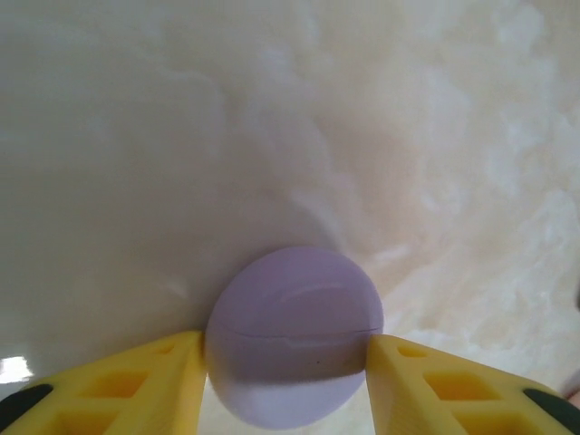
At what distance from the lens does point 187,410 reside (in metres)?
0.076

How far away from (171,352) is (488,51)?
128mm

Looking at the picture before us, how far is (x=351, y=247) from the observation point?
11.0 centimetres

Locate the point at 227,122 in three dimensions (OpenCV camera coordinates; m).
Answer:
(-0.013, -0.023, 0.085)

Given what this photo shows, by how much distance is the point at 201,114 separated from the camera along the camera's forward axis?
0.082m

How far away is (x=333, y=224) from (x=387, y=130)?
3.2cm

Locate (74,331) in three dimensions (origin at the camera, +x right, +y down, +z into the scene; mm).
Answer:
(-49, 26, 82)

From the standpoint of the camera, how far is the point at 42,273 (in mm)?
76

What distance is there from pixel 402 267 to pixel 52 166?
0.105 metres

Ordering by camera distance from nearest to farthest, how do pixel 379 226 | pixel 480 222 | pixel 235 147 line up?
pixel 235 147 → pixel 379 226 → pixel 480 222

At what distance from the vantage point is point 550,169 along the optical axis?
0.143 meters

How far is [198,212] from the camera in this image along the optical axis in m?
0.088

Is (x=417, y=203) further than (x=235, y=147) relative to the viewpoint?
Yes

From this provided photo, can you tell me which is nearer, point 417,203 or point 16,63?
point 16,63

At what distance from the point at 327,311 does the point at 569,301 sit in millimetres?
164

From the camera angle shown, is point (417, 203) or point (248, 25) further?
point (417, 203)

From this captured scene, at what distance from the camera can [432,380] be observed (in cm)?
6.8

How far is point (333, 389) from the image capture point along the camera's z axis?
0.299 feet

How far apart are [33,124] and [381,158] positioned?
87 millimetres

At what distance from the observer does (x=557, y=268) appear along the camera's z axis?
165 millimetres

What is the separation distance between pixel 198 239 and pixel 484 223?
10.7cm

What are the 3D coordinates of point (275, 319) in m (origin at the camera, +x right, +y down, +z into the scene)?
(-0.002, 0.022, 0.080)

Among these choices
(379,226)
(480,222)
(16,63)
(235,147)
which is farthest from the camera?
(480,222)
